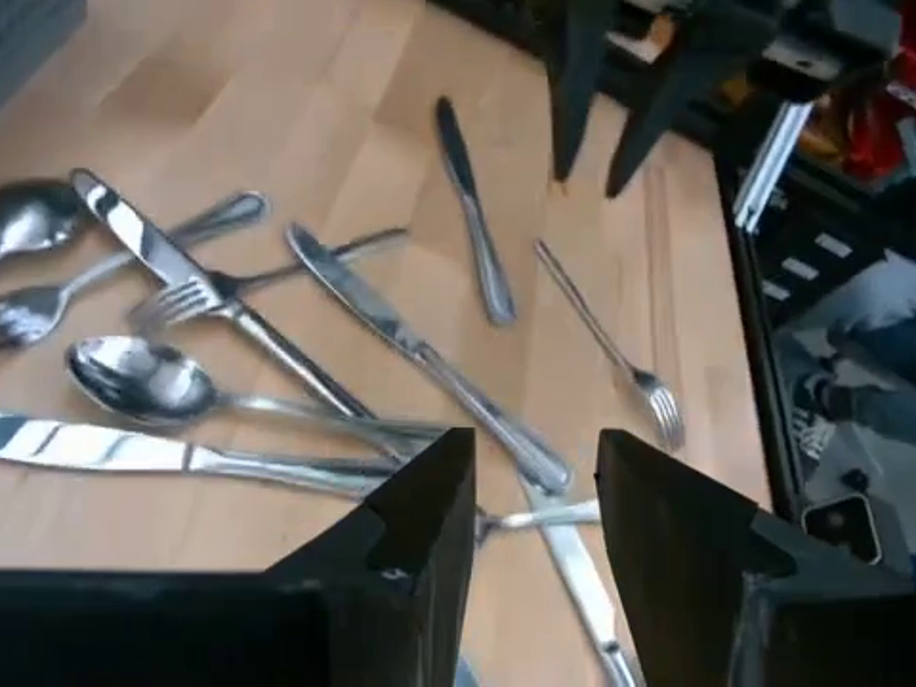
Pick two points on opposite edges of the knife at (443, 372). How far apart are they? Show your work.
True size: about 21.3 cm
Edges: (289, 227), (566, 487)
Size in pixels = sqrt((566 - 289)^2 + (487 - 227)^2) = 380 px
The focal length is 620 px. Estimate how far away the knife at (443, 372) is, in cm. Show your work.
Distance from the camera = focal length * true size / size in pixels = 620 * 21.3 / 380 = 34.8 cm
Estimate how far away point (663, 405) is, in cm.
40.0
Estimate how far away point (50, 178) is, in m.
0.308
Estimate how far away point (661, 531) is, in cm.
7.5
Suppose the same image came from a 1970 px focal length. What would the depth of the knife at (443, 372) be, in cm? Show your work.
Distance from the camera = focal length * true size / size in pixels = 1970 * 21.3 / 380 = 110.4 cm
